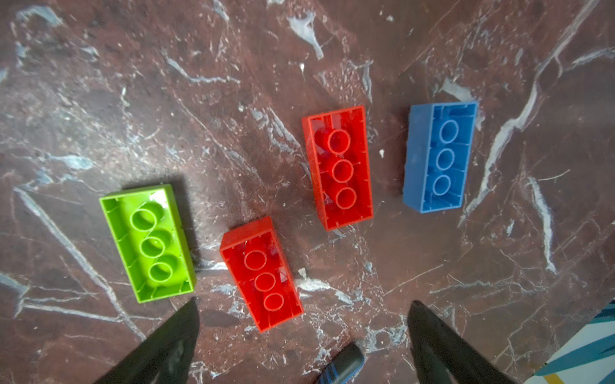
The red lego brick at x=250, y=250 vs. the blue brick at x=440, y=124 — which is nearer the gripper?
Options: the red lego brick | the blue brick
=> the red lego brick
